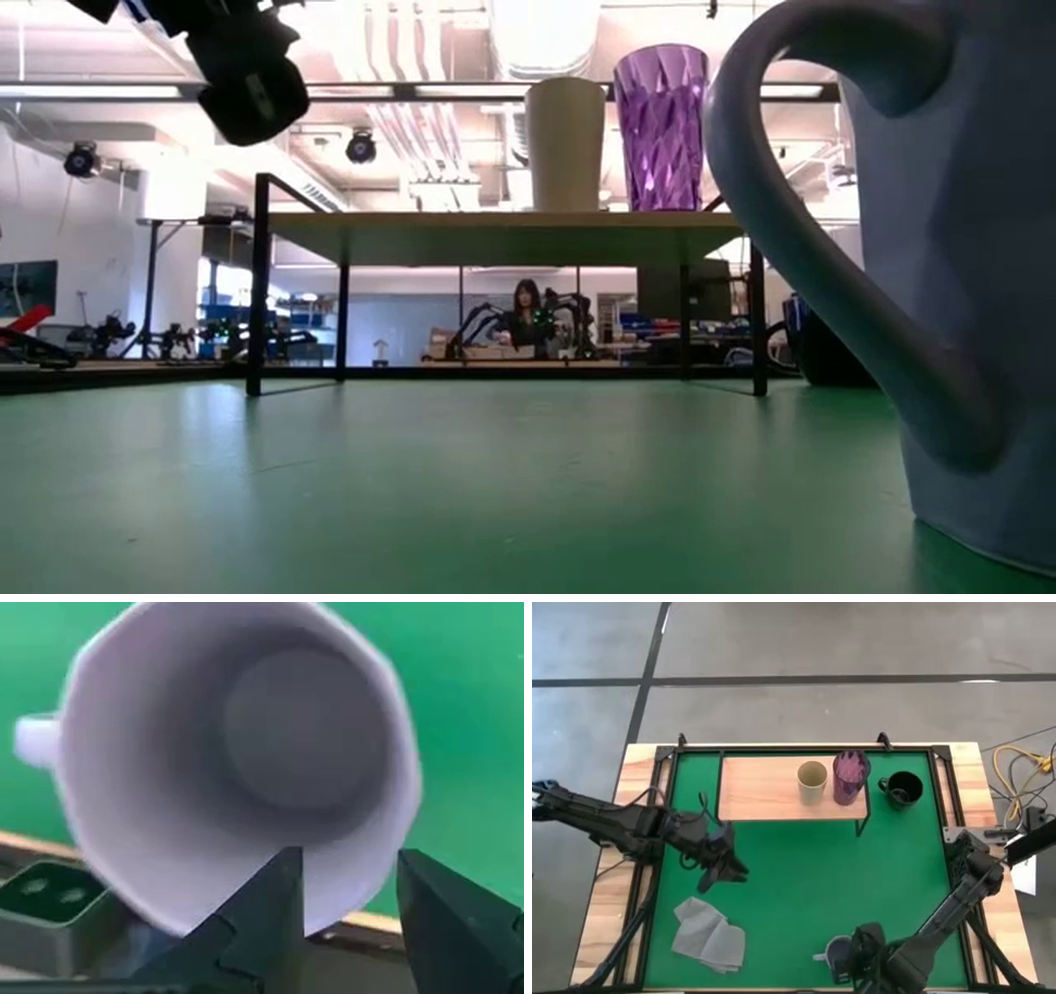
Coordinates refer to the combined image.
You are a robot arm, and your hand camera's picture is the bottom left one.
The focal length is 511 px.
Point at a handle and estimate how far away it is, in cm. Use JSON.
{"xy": [38, 740], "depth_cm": 14.0}
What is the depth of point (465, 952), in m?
0.073
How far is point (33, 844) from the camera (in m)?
0.247
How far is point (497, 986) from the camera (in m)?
0.065
